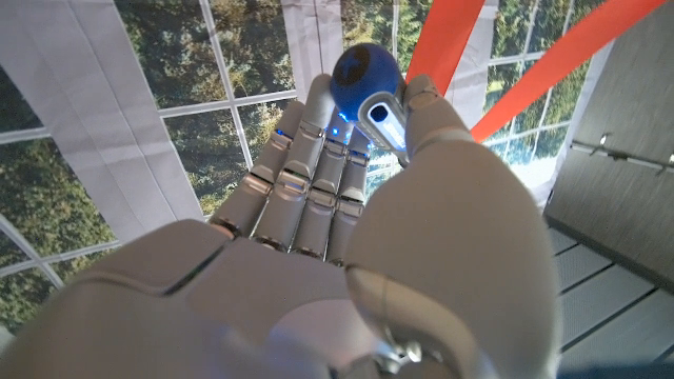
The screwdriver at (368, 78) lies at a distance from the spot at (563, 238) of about 98.6 inches.
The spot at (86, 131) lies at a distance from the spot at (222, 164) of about 7.7 inches.
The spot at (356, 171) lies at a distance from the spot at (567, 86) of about 36.6 inches.
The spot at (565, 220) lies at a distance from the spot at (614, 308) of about 28.5 inches.
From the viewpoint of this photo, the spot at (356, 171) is 5.1 inches away.
